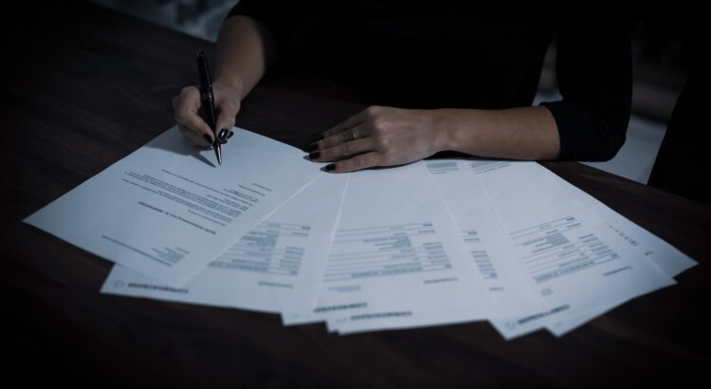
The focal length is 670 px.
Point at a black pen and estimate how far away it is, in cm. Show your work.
Position in the image: (209, 101)
Edge pixels: (199, 50), (220, 164)
Size in the image = sqrt((220 - 199)**2 + (164 - 50)**2) = 116 px
Real size ~ 14.3 cm
Distance = focal length * real size / size in the image = 670 * 14.3 / 116 = 82.6 cm
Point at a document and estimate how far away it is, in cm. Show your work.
Position in the image: (173, 205)
Edge pixels: (27, 222), (318, 174)
Size in the image = sqrt((318 - 27)**2 + (222 - 174)**2) = 295 px
Real size ~ 31.8 cm
Distance = focal length * real size / size in the image = 670 * 31.8 / 295 = 72.2 cm
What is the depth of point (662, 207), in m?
0.788
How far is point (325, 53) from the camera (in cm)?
113.3
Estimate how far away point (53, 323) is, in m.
0.606
